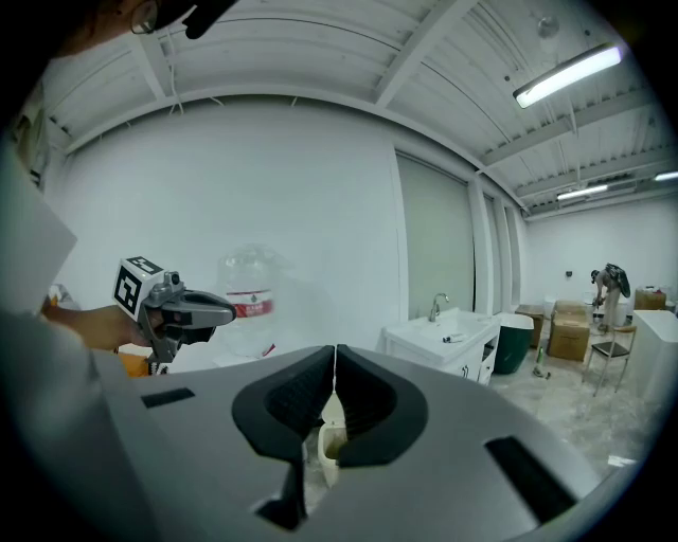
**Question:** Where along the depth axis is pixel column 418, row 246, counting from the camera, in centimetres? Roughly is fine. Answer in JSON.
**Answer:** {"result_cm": 163}

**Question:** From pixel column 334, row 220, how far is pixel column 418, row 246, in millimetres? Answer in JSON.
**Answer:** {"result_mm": 1023}

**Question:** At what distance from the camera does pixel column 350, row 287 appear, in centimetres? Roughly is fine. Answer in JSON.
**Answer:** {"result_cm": 115}

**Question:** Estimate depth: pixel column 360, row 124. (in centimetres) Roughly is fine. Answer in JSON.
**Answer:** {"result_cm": 129}

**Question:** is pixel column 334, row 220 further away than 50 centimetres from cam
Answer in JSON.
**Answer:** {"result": true}

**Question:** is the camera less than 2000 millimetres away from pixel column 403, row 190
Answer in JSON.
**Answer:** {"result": true}

